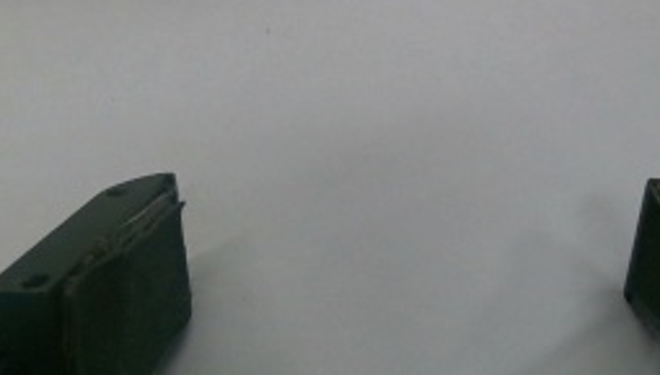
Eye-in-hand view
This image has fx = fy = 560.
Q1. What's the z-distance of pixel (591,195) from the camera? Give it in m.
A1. 0.115 m

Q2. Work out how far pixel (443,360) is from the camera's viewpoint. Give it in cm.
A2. 9.5 cm

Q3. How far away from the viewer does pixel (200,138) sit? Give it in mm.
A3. 128 mm

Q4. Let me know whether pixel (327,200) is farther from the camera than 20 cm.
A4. no

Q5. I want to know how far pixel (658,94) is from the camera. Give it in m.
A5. 0.132 m

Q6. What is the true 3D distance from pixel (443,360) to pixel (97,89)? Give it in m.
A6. 0.101 m

